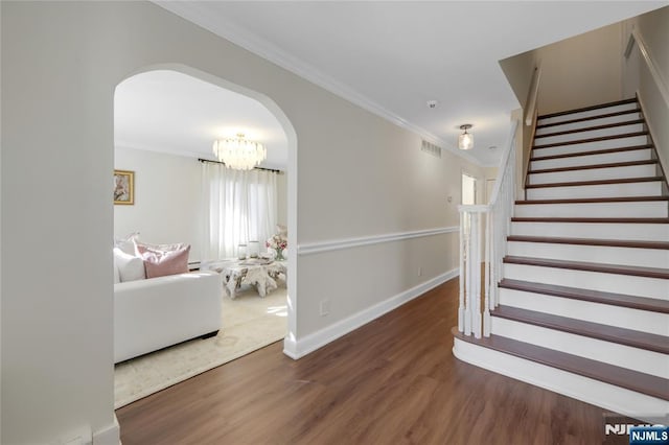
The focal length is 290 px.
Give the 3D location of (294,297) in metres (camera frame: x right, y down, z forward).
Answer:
(-0.33, 0.61, 2.40)

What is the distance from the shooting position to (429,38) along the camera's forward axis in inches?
80.0

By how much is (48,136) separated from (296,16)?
1447 mm

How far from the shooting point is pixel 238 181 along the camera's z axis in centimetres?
649

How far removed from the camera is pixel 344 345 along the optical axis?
2.63m

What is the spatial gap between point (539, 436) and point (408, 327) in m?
1.51

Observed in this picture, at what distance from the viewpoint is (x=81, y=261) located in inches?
53.3

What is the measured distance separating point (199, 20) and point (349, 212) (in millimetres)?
1885

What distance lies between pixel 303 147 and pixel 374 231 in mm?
1335

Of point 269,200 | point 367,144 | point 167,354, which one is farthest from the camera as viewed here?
point 269,200

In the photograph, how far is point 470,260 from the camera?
2.41m

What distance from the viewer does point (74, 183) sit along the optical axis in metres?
1.33

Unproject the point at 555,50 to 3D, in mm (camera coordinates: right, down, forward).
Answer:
(3805, -2959, 5066)

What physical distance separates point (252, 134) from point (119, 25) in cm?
306

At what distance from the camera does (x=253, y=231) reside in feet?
22.3

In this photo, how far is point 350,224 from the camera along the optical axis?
296 cm

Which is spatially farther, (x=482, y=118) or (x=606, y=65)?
(x=606, y=65)

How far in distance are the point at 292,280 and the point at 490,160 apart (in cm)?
561

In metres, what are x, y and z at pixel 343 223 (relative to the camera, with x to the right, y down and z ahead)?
(0.09, 0.01, 2.87)

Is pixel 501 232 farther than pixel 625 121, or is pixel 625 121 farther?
pixel 625 121

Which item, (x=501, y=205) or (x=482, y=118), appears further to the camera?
(x=482, y=118)

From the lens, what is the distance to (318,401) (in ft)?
6.04

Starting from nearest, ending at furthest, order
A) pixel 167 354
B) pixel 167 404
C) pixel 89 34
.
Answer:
pixel 89 34, pixel 167 404, pixel 167 354
